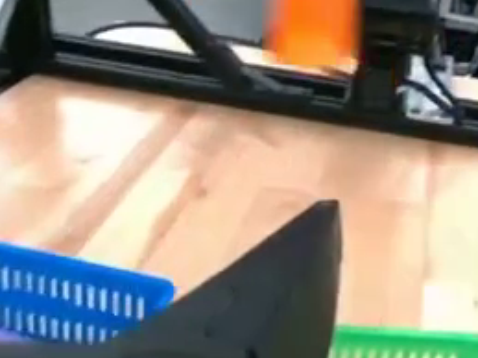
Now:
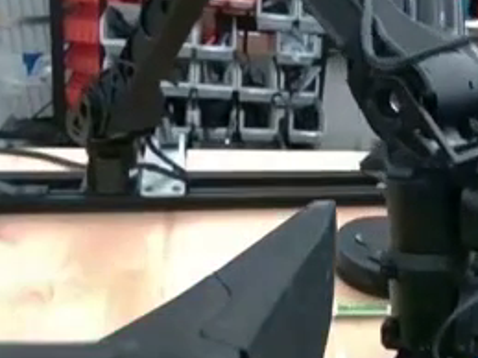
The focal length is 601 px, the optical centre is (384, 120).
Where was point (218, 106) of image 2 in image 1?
[464, 38]
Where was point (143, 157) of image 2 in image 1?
[410, 74]
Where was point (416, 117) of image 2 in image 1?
moved
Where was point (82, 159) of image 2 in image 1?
[346, 67]
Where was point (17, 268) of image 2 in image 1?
[276, 173]
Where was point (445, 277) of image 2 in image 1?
moved
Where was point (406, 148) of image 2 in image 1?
moved
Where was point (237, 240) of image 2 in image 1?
out of view
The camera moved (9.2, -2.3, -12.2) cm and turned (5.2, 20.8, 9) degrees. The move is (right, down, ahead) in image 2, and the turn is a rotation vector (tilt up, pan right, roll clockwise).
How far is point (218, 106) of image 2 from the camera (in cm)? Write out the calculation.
In image 1: (464, 38)
Lens distortion: small
Corrected for the turn = (464, 38) rotated by (-5.2, -20.8, -9) degrees = (234, 98)
Shift in x = 234 − 218 = 16 px
Pixels from centre = 234 − 384 = -150 px
Depth = (focal length × move right − pixels from centre × move ahead) / shift = (601 × 9.2 − (-150) × (-12.2)) / 16 = (5529.2 − 1830) / 16 = 3699.2 / 16 = 231.2 cm
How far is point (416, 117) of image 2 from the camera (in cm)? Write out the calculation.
In image 1: it moved, so can't triangulate
Estimated depth ≈ 35.6 cm
